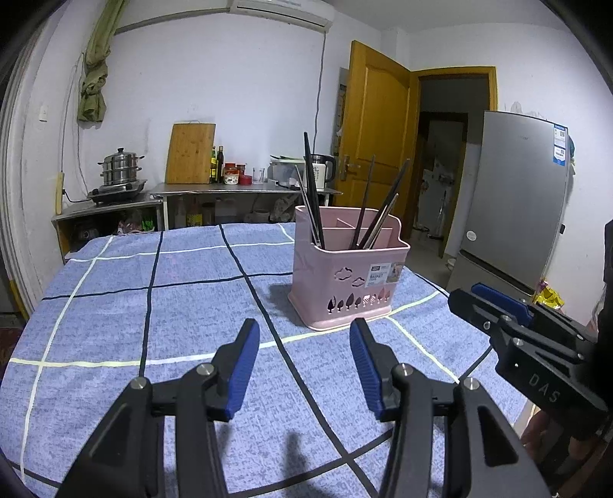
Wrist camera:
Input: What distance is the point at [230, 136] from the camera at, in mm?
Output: 1459 millimetres.
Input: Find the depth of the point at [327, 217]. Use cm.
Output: 34.2 centimetres.
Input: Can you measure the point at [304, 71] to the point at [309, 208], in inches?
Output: 74.1 inches.
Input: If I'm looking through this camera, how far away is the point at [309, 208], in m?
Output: 0.263 metres.
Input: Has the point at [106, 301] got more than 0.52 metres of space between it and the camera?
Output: No.
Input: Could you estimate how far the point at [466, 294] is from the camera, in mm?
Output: 128 millimetres.
